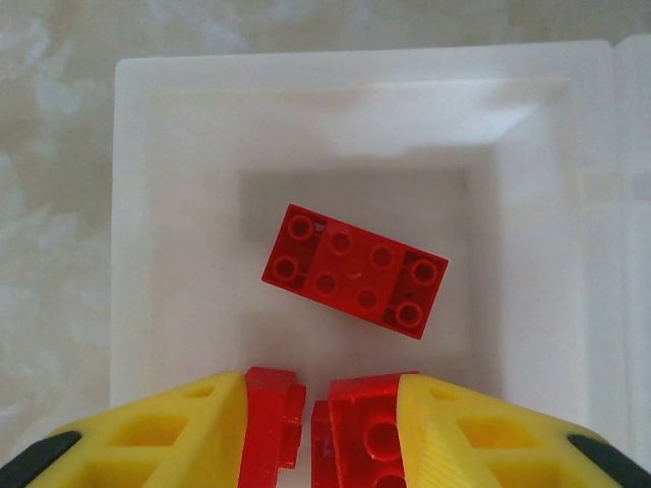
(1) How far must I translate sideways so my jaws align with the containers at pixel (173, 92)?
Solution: left by 4 centimeters
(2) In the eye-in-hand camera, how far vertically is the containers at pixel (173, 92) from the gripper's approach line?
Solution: up by 6 centimeters
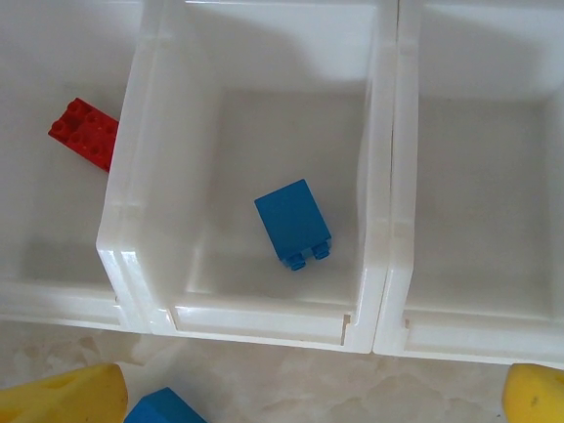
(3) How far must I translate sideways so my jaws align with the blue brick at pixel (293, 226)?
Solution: left by 1 centimeter
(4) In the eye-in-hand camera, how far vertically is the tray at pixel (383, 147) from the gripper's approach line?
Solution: up by 3 centimeters
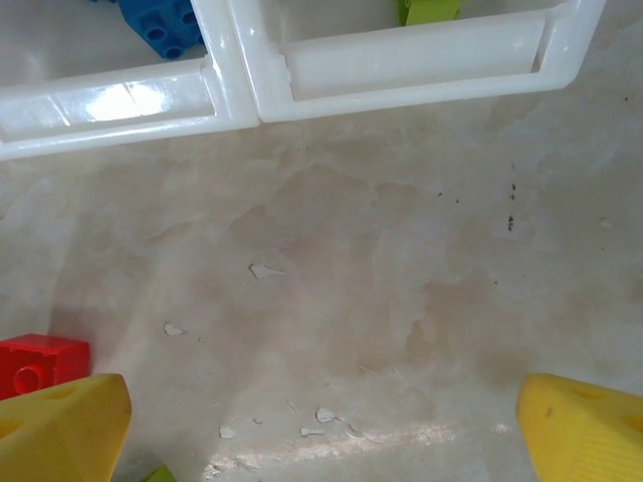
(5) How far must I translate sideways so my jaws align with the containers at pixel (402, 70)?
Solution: right by 3 centimeters
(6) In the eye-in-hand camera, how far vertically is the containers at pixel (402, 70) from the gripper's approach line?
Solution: up by 7 centimeters
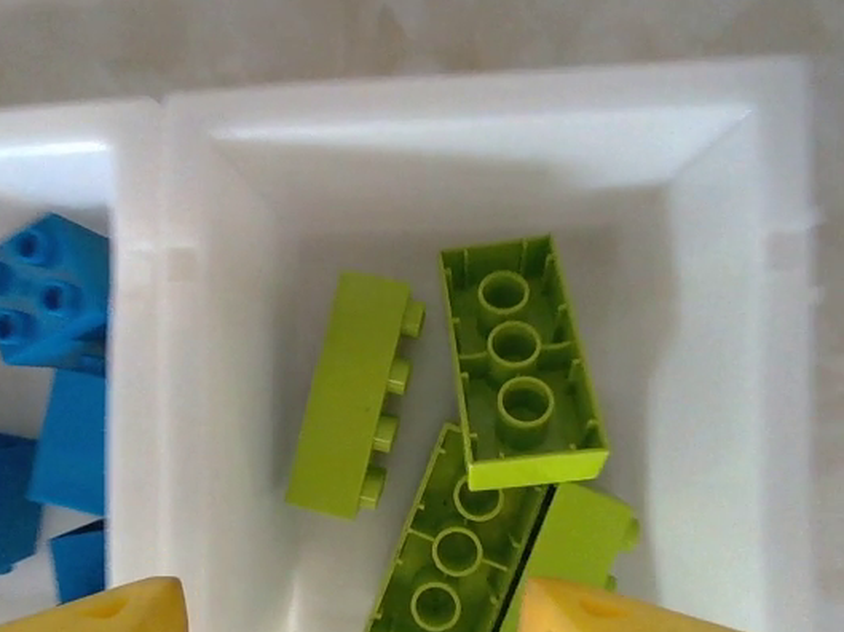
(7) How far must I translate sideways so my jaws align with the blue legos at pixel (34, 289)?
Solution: left by 9 centimeters
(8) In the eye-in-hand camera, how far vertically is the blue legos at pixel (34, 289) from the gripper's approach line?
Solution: up by 2 centimeters
